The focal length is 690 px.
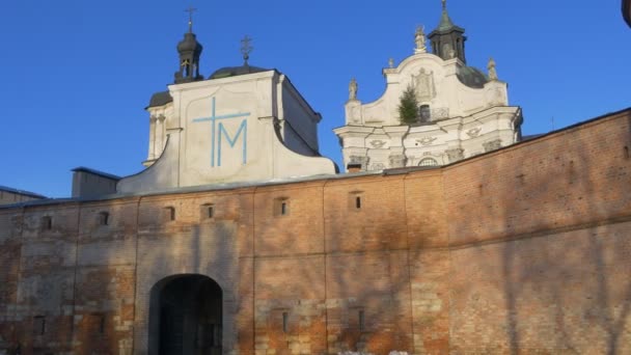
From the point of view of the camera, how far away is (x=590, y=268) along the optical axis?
14477 mm

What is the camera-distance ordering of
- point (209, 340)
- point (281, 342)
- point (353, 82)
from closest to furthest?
point (281, 342) < point (209, 340) < point (353, 82)

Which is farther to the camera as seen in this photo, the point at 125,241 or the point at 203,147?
the point at 203,147

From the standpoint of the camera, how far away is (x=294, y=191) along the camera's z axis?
64.2 feet

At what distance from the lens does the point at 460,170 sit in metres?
17.8

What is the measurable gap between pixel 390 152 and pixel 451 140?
3.40 metres

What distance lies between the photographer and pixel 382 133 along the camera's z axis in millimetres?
38562

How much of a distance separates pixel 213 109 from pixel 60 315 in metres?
9.05

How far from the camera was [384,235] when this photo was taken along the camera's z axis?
1834 cm

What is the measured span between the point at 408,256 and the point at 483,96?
2127 cm

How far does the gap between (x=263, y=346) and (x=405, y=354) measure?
399 centimetres

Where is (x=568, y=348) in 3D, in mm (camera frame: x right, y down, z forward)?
(5342, 3609, 14578)

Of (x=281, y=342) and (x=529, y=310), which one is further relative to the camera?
(x=281, y=342)

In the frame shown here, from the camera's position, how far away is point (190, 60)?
37.9 metres

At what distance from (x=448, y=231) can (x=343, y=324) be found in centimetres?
366

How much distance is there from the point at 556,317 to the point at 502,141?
842 inches

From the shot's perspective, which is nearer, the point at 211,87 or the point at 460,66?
the point at 211,87

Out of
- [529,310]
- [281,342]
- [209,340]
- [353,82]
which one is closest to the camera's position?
[529,310]

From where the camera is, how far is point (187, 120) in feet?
84.4

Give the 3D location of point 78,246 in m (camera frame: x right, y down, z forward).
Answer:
(-7.32, 2.13, 21.30)

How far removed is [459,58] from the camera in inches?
1695

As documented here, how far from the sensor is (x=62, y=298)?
2097 centimetres

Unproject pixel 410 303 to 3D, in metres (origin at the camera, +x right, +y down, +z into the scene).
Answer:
(2.42, 3.22, 17.61)
